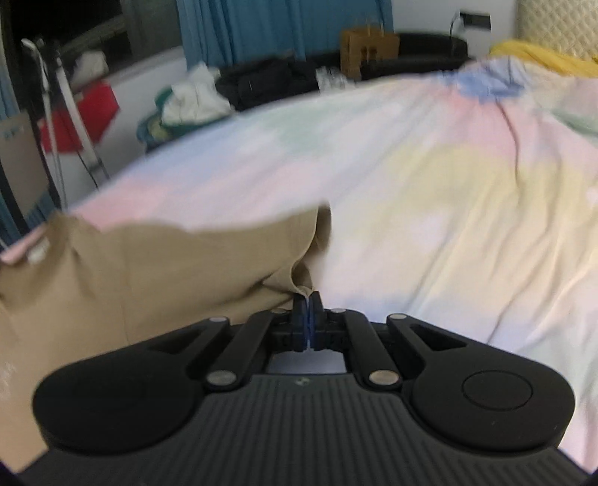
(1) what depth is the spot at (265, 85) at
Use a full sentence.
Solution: The z-distance from the camera to the spot at (265, 85) is 0.889 m.
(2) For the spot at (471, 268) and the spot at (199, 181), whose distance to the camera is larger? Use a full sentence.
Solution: Comparing the spot at (199, 181) and the spot at (471, 268), the more distant object is the spot at (199, 181).
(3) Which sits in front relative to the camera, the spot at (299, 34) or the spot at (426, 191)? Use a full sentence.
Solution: Measured from the camera, the closer of the spot at (299, 34) and the spot at (426, 191) is the spot at (426, 191).
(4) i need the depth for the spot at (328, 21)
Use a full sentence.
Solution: In camera coordinates, the spot at (328, 21) has a depth of 1.176 m.
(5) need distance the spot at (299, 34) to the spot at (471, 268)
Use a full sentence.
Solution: The segment joining the spot at (299, 34) and the spot at (471, 268) has a length of 1.464 m.
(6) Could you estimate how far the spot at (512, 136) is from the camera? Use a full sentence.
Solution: The distance from the camera to the spot at (512, 136) is 0.304 m.
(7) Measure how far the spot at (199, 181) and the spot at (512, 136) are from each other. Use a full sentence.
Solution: In the real scene, the spot at (199, 181) and the spot at (512, 136) are separated by 0.434 m, point to point.
